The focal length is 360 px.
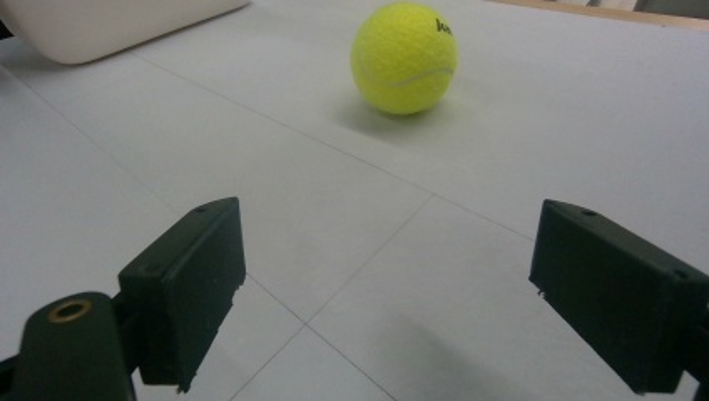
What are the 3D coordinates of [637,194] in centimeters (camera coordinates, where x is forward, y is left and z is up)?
(18.0, -14.3, 0.3)

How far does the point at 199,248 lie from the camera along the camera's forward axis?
75 millimetres

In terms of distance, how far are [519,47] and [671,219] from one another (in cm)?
20.1

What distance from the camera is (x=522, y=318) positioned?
0.139 m

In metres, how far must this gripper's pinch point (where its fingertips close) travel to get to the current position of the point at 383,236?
0.062

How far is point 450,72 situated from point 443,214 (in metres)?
0.091

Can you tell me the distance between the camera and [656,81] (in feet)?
0.837

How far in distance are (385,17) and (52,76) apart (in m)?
0.324

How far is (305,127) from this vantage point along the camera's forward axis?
0.245m

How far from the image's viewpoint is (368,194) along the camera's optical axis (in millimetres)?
195

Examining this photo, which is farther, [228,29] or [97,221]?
[228,29]

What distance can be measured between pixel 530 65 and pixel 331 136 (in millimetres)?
174

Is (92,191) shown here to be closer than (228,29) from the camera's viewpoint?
Yes

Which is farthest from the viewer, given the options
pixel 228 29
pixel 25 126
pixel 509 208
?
pixel 228 29

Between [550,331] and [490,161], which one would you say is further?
[490,161]

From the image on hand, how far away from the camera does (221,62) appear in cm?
33.2

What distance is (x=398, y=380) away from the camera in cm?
12.7

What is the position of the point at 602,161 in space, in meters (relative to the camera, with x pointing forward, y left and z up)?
(0.200, -0.139, 0.022)

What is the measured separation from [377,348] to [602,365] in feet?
0.257

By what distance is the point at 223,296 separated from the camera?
87 millimetres

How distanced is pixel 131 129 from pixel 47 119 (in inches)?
3.12

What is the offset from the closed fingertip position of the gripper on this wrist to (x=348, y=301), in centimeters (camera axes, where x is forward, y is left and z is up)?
(3.8, 1.1, -3.3)

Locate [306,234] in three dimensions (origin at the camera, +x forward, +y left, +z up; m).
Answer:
(0.178, 0.023, -0.016)

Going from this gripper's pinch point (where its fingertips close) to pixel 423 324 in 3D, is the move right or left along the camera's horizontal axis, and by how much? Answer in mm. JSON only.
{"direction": "right", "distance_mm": 18}

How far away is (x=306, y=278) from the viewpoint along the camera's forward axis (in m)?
0.160

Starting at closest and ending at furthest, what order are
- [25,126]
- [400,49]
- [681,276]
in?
[681,276] → [400,49] → [25,126]

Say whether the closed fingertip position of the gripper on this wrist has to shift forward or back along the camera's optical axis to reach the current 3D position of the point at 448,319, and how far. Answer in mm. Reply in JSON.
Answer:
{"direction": "forward", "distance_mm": 29}
